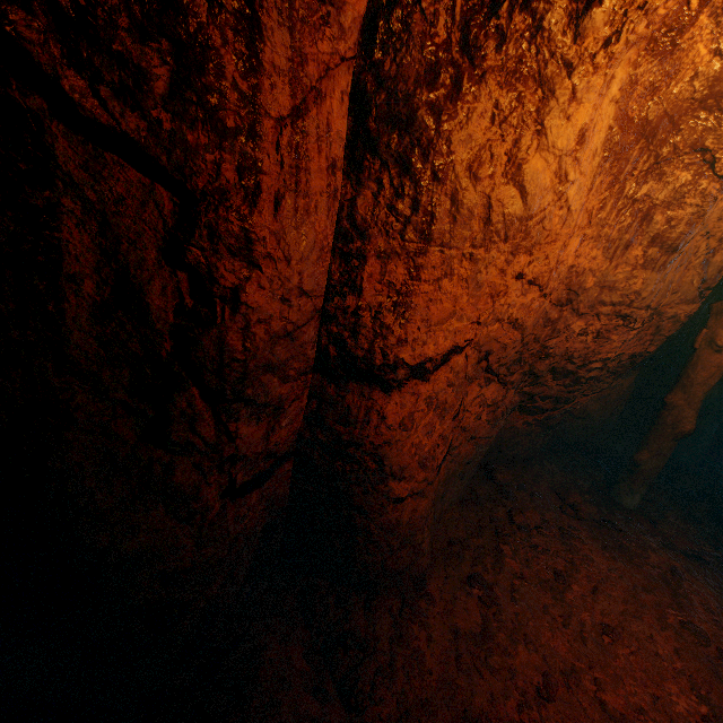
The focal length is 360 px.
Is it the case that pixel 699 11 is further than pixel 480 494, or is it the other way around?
pixel 480 494

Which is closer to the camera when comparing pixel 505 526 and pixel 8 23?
pixel 8 23

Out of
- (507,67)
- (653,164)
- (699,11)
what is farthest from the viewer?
(653,164)

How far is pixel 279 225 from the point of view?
1.79 metres

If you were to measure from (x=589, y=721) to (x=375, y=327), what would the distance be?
2.99 m

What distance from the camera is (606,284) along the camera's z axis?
3635mm

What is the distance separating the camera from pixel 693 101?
273cm

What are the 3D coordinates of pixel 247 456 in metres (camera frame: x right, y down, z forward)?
(-0.71, 0.59, 2.25)

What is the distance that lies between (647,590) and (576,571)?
2.02ft

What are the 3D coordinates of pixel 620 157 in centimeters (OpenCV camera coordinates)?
(207, -163, 289)

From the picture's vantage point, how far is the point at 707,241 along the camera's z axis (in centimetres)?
378

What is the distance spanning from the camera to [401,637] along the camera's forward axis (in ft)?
8.52

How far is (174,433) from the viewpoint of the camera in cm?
189

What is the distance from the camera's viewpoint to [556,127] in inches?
90.8

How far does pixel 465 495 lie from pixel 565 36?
411cm

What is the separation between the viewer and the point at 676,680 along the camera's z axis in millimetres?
2709

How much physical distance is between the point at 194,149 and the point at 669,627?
4.80 m

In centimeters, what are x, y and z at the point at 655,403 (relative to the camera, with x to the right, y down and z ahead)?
(471, 68, 579)

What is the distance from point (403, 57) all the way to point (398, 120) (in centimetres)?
31

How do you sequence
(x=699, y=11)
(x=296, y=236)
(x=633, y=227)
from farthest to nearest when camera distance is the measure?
1. (x=633, y=227)
2. (x=699, y=11)
3. (x=296, y=236)

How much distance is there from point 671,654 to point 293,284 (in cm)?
403

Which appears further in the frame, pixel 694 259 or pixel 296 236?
pixel 694 259

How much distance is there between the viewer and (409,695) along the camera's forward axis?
2303 millimetres
